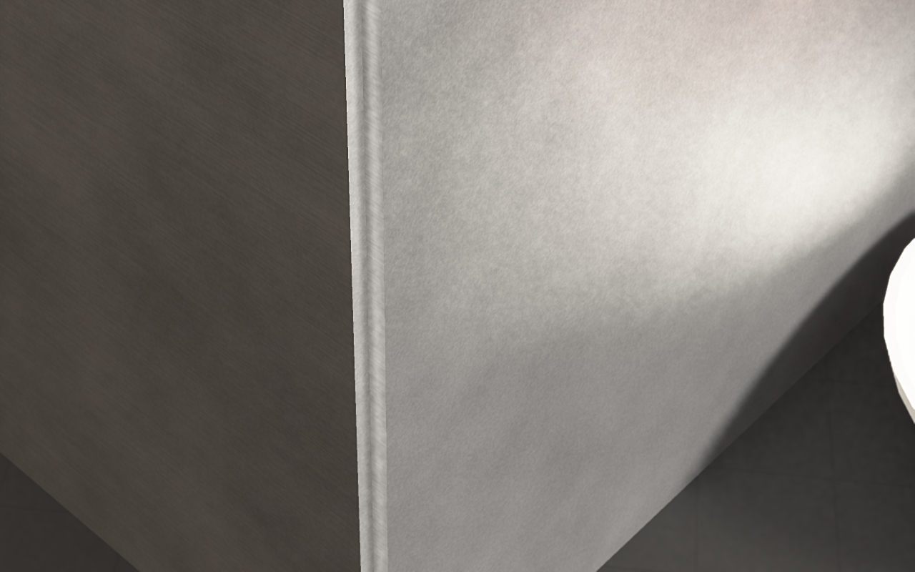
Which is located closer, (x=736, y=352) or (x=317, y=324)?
(x=317, y=324)

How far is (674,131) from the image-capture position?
1.077 ft

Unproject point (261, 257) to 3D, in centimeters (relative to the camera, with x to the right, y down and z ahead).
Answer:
(-3.4, -0.5, 29.0)

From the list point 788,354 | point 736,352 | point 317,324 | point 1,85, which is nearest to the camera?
point 317,324

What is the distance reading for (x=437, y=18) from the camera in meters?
0.25

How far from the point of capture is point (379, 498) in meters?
0.31

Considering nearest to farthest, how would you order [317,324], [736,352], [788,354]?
[317,324]
[736,352]
[788,354]

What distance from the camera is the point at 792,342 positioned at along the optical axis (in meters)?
0.45

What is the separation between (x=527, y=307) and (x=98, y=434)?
121mm

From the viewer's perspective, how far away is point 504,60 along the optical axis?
268mm

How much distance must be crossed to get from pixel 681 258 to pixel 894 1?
8.1cm

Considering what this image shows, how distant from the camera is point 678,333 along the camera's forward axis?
15.02 inches

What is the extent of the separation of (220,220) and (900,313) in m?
0.21

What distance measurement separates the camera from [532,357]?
1.080ft

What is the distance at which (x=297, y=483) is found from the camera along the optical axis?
12.85 inches

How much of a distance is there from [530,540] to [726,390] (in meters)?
0.08

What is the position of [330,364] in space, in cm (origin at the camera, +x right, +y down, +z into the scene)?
(-2.2, 1.4, 29.2)

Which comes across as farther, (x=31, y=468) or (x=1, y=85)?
(x=31, y=468)

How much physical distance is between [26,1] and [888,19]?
0.20 metres

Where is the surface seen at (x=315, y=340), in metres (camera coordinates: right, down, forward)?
(-0.025, 0.010, 0.292)

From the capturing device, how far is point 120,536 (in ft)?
1.35

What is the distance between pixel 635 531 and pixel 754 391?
5.1cm

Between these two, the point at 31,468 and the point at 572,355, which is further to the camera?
the point at 31,468
